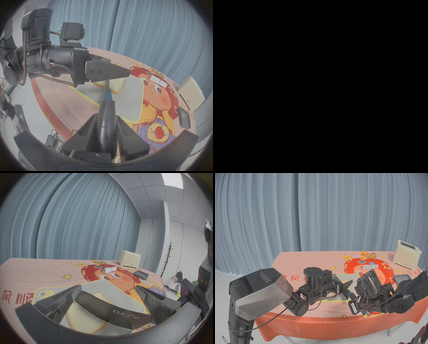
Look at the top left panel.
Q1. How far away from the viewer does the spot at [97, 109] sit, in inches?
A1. I'd say 5.2 in.

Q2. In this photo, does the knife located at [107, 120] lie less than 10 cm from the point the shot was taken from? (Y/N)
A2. Y

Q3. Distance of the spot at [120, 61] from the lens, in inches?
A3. About 13.8 in.

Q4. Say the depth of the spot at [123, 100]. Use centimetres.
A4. Around 15.8 cm.

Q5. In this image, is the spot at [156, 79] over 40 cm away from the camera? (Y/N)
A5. N

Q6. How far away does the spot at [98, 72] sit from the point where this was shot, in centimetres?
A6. The spot at [98, 72] sits about 7.0 cm away.

